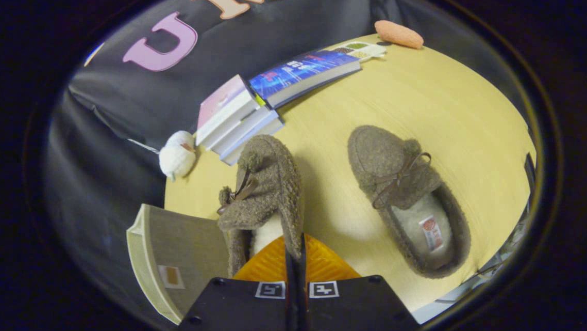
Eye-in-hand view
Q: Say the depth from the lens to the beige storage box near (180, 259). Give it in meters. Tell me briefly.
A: 0.156 m.
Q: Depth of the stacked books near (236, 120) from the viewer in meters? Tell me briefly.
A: 0.323 m, roughly.
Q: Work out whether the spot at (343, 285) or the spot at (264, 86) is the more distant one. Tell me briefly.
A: Looks like the spot at (264, 86).
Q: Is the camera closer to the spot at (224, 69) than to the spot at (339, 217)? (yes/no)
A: No.
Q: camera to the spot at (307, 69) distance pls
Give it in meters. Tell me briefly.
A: That's 0.354 m.
